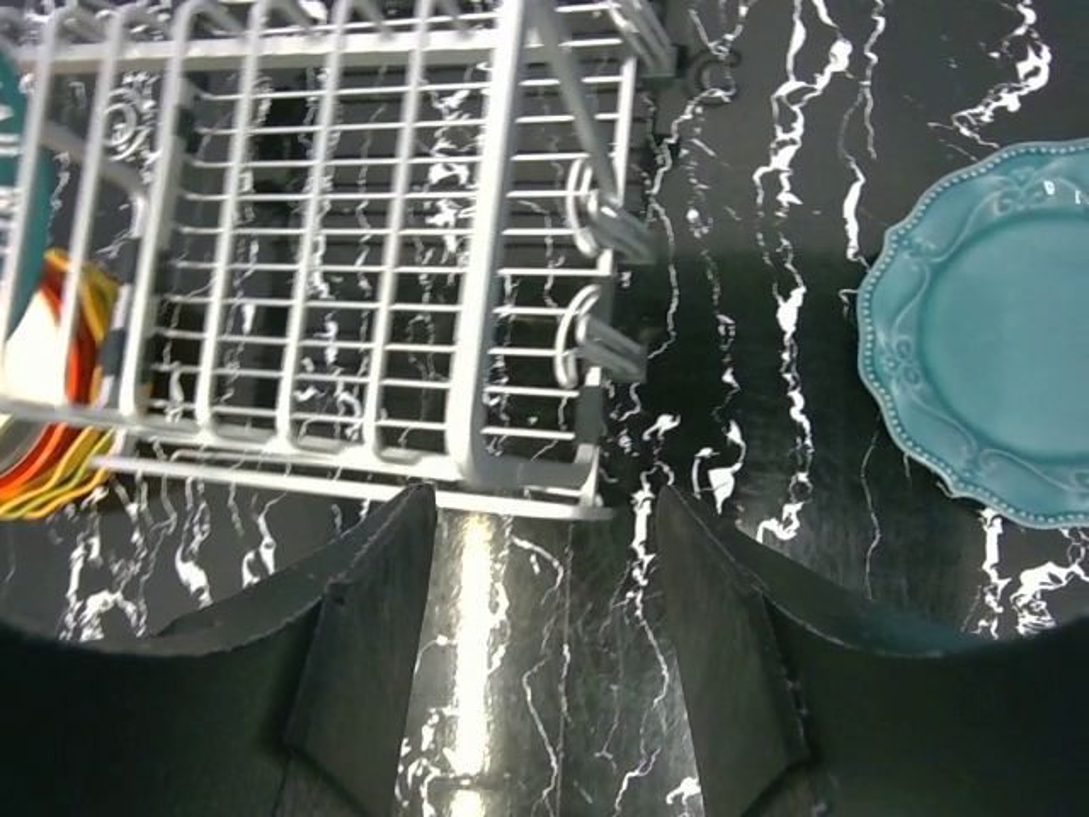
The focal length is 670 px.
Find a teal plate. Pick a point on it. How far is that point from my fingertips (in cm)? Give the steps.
Where the fingertips would meet: pixel (543, 502), depth ~ 14.9 cm
Teal plate: pixel (996, 332), depth ~ 36.4 cm
Ahead = object depth - fingertip depth = 36.4 - 14.9 = 21.5 cm
Right of the fingertips ~ 24.7 cm
Down from the fingertips ~ -6.5 cm
Distance = sqrt(ahead**2 + right**2 + down**2) = sqrt(21.5**2 + 24.7**2 + (-6.5)**2) = 33.4 cm
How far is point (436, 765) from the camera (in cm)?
41.3
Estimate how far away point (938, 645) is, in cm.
6.4
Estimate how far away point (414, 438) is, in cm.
43.9
